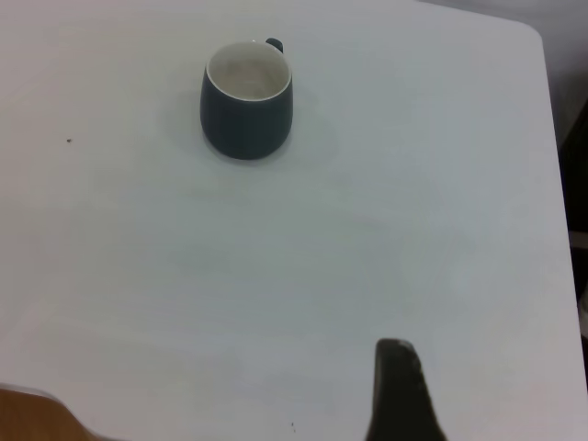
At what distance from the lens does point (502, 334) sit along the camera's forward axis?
0.498 metres

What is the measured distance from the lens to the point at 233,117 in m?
0.520

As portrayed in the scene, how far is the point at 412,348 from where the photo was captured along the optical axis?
1.583 ft

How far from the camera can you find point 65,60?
0.604m

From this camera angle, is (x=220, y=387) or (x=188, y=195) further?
(x=188, y=195)

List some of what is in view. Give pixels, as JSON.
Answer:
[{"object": "grey cup", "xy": [246, 99]}]

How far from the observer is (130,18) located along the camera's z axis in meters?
0.645

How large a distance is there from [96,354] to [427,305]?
0.286 meters

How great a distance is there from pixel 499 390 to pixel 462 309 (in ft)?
0.244

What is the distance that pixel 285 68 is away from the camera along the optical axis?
0.550 meters

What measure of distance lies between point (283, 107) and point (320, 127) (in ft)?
0.236

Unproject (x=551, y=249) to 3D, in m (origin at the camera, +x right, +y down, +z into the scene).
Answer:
(0.255, 0.024, 0.548)

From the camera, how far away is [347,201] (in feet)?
1.809

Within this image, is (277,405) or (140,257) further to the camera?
(140,257)

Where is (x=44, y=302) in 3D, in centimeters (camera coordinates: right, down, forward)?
(-20.4, 6.5, 47.0)

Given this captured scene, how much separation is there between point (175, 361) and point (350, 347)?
0.147 m

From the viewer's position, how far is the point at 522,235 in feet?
1.813

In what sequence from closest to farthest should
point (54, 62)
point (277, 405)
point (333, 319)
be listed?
1. point (277, 405)
2. point (333, 319)
3. point (54, 62)
